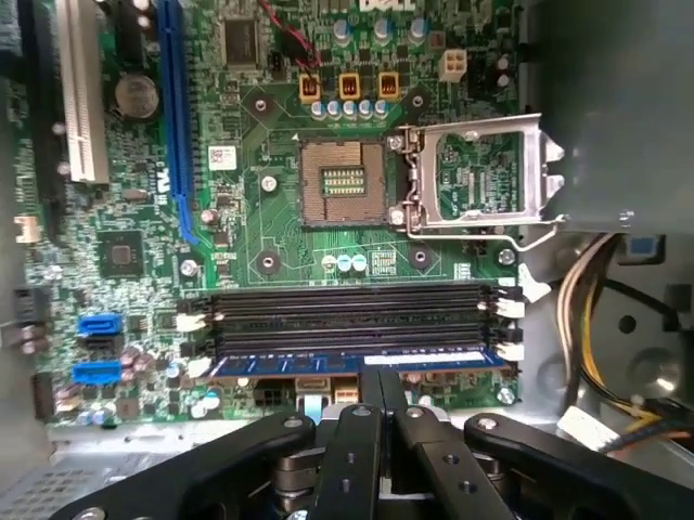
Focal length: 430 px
**Question:** Set the gripper width for the bare CPU socket: how wide is it?
**Answer:** In reality, the bare CPU socket is 4.0 centimeters wide.

**Question:** Range to the ram?
**Answer:** From where the picture was taken, the ram is about 19.7 centimeters away.

**Question:** Compute the depth of the bare CPU socket in camera coordinates.
**Answer:** The bare CPU socket lies at roughly 20.6 centimeters from the camera.

